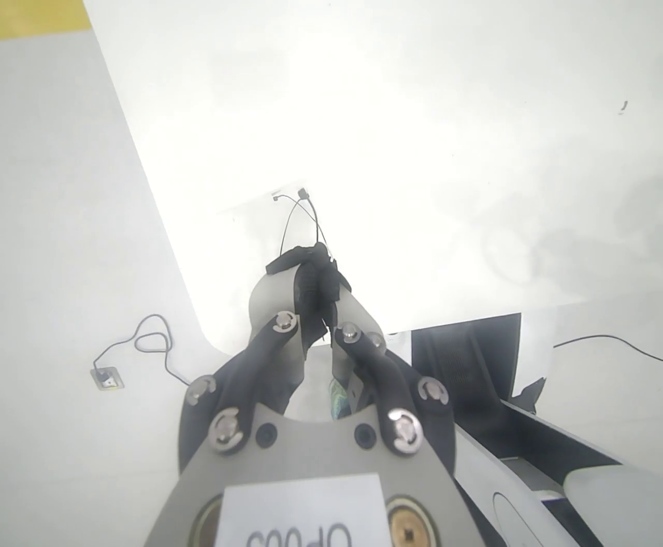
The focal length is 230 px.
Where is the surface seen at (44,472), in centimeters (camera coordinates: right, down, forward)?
(-147.0, 107.4, 123.7)

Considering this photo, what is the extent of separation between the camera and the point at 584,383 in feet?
3.77

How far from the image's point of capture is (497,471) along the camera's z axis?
41.4 centimetres

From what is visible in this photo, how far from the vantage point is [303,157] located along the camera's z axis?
0.762 ft

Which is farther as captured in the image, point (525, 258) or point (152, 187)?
point (525, 258)

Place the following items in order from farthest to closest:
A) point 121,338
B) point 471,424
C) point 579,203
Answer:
point 121,338
point 471,424
point 579,203

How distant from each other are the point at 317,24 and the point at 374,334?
0.27m

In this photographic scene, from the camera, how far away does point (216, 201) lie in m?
0.24

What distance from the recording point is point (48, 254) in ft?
3.04

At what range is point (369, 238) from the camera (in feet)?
0.84

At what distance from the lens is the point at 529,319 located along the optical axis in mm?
659

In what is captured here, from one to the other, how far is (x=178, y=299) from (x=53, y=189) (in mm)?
592

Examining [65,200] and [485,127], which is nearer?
[485,127]

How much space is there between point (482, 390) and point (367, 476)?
81.8 centimetres

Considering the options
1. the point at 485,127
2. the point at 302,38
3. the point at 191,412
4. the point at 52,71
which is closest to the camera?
the point at 191,412

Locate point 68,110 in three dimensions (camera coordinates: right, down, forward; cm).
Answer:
(-86.3, -55.6, 79.6)

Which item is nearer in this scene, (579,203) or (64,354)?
(579,203)

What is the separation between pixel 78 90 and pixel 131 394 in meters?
1.25

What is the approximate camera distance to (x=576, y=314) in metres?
1.05

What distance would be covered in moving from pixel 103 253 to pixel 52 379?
0.70 meters

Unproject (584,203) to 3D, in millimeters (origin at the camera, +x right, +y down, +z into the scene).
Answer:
(291, -74, 253)

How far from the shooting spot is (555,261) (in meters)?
0.27

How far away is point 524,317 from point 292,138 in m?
0.79
